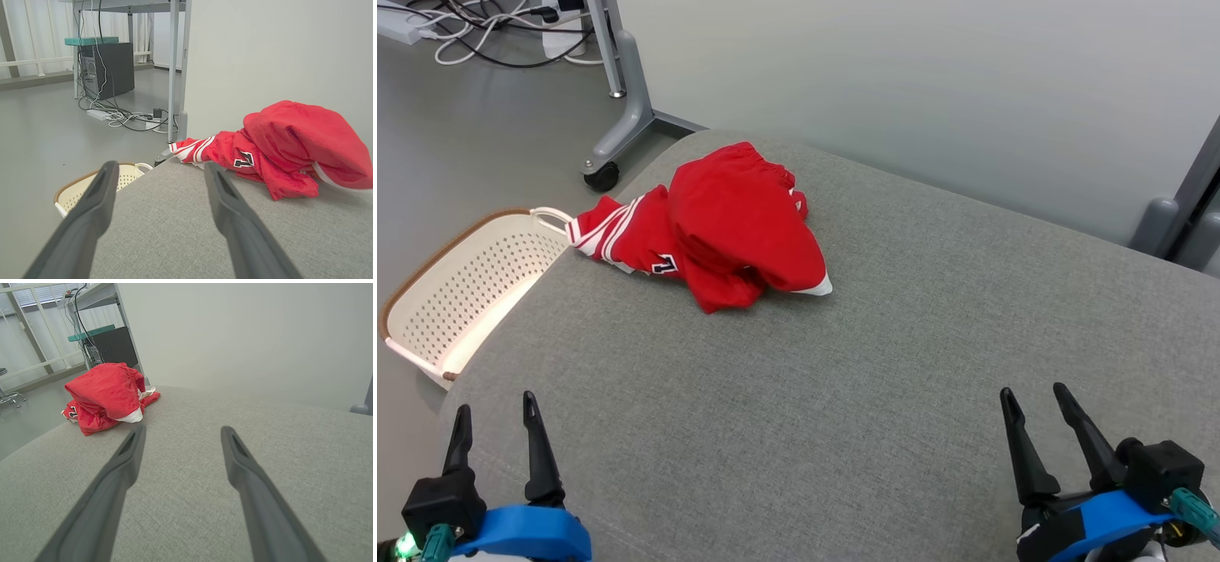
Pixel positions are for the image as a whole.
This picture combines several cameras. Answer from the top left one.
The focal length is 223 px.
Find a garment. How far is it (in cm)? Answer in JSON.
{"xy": [287, 145], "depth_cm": 28.8}
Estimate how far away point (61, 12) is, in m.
2.352
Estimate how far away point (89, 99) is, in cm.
197.8
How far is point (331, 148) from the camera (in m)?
0.260
